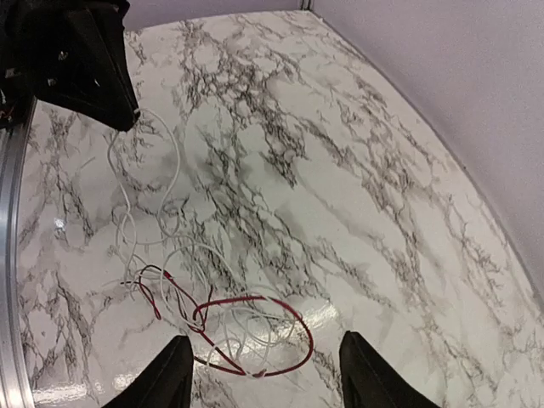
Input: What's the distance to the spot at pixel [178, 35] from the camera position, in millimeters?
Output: 572
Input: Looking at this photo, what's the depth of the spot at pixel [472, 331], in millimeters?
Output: 293
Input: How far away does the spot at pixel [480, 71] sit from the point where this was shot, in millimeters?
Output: 370
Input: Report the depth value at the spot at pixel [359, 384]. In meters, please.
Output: 0.080
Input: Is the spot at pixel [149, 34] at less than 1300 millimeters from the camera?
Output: Yes.
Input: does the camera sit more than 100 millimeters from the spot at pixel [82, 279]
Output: Yes.
